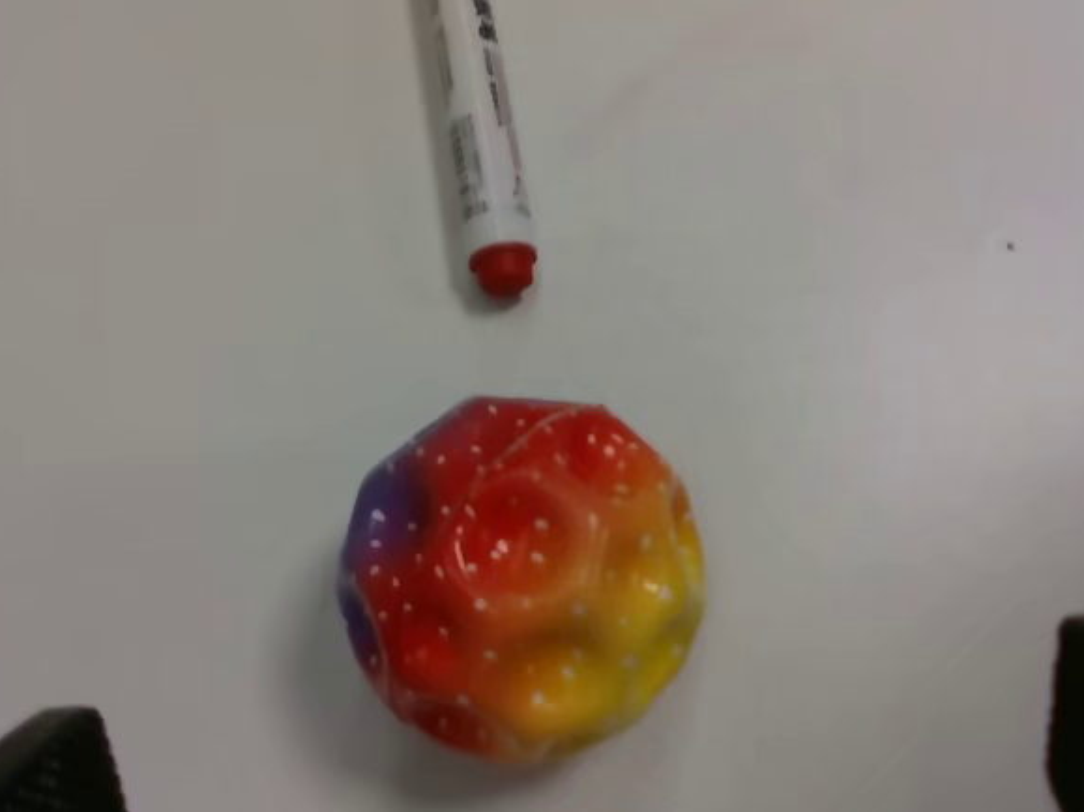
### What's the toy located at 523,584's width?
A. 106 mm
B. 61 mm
B. 61 mm

